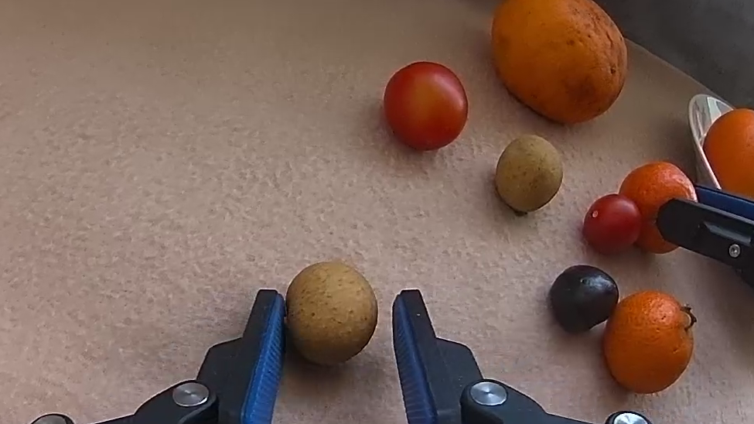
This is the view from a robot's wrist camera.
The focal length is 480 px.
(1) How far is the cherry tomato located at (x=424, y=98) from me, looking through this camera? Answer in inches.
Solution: 6.5 in
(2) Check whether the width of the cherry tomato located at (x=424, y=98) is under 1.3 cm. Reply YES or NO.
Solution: NO
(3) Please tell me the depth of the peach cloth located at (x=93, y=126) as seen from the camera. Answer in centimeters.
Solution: 13.8 cm
